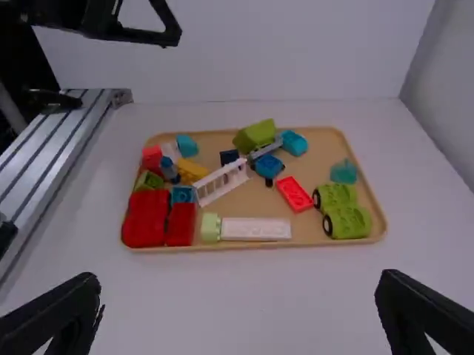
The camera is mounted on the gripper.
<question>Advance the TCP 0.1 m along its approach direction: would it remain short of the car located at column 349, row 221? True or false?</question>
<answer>True</answer>
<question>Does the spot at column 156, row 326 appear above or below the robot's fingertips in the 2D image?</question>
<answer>The spot at column 156, row 326 appears below the robot's fingertips in the 2D image.</answer>
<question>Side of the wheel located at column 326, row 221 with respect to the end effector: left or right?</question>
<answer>Right, that's it.</answer>
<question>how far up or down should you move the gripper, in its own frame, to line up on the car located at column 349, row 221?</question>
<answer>The up/down offset of the car located at column 349, row 221 from the tool axis, in the gripper's own frame, is 6.0 in down.</answer>
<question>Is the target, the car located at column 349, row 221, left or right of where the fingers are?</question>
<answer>Right for the car located at column 349, row 221.</answer>
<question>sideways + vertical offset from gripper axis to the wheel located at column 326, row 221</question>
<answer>The gripper should go 4.8 in right and 6.1 in down.</answer>
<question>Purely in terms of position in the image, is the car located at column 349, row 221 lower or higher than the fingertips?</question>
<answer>In the image, the car located at column 349, row 221 appears higher than the fingertips.</answer>
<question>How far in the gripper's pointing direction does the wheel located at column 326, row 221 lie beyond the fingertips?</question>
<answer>About 10.7 in, forward only.</answer>
